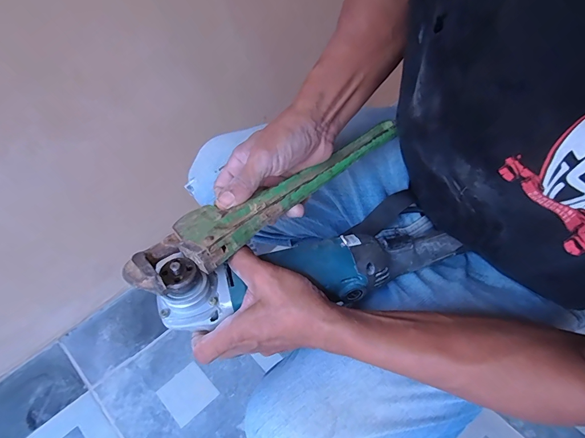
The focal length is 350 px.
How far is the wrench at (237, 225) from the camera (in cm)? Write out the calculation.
Edge pixels: (148, 291), (388, 121)
Physical size parallel to the image plane ≈ 28.9 cm
Size in pixels = √((388 − 148)² + (291 − 121)²) = 294 px
Depth = focal length × physical size ÷ size in pixels = 350 × 28.9 ÷ 294 = 34.4 cm
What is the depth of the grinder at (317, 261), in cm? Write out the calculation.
Edge pixels: (161, 321), (448, 235)
Physical size parallel to the image plane ≈ 30.2 cm
Size in pixels = √((448 − 161)² + (321 − 235)²) = 300 px
Depth = focal length × physical size ÷ size in pixels = 350 × 30.2 ÷ 300 = 35.2 cm
